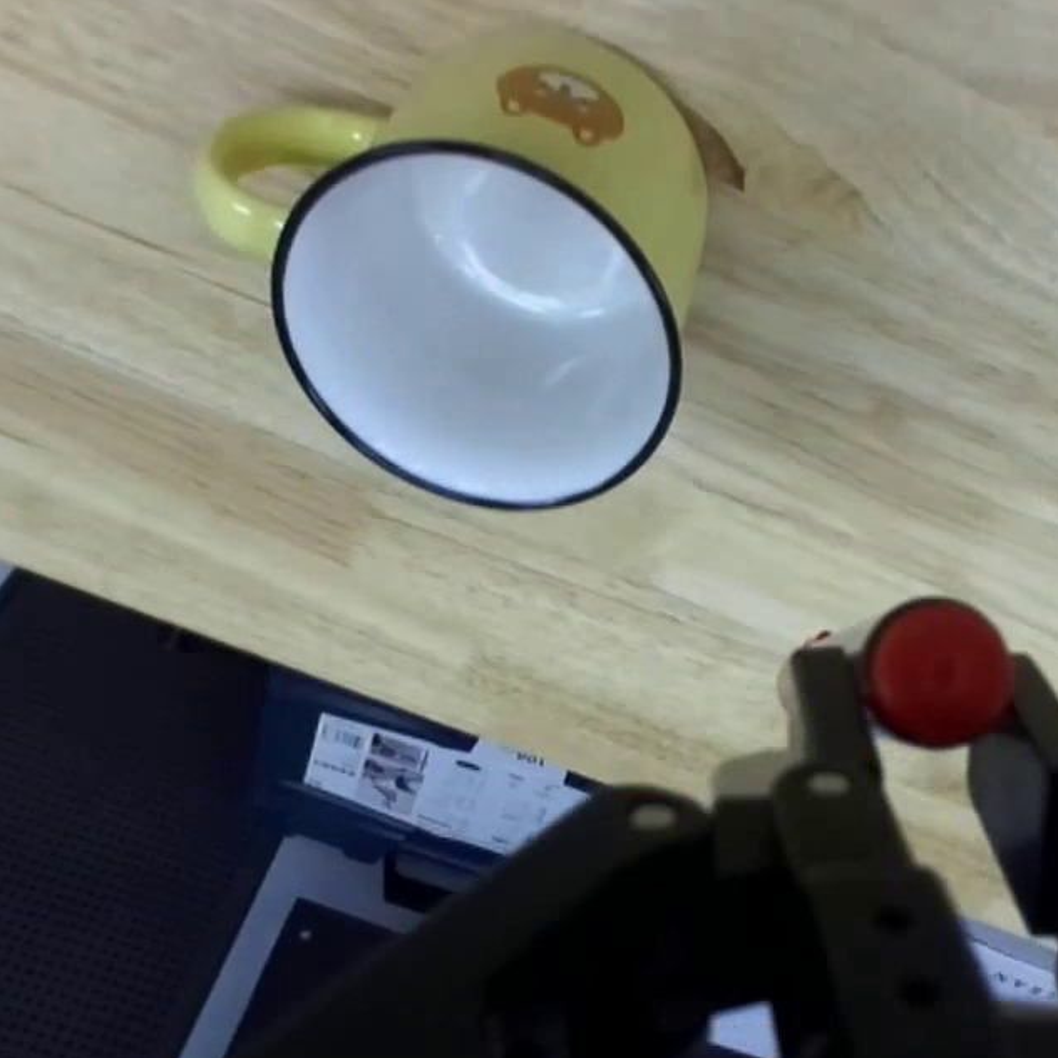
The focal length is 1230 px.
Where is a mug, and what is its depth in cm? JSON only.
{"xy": [481, 256], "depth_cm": 35.5}
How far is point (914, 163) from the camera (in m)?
0.331
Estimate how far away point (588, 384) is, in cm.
32.5
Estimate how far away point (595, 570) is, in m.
0.457
